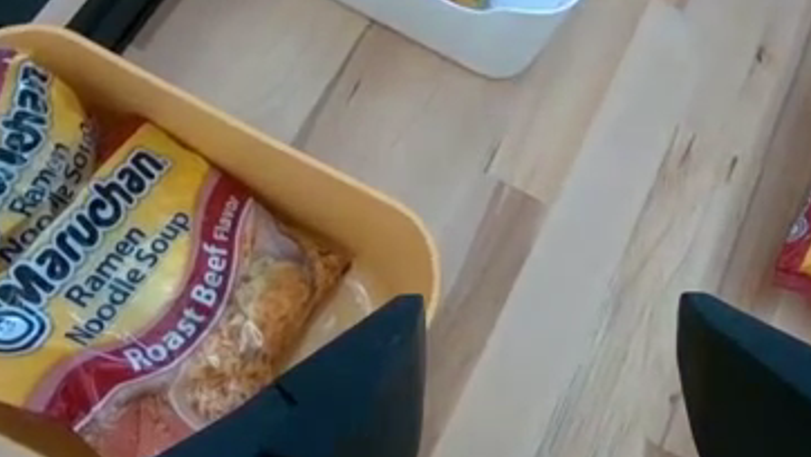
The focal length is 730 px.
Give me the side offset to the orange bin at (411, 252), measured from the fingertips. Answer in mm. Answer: 40 mm to the left.
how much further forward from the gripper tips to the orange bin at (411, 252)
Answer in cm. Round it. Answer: 17 cm.
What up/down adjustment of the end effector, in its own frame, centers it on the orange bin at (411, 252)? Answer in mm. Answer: 64 mm down.
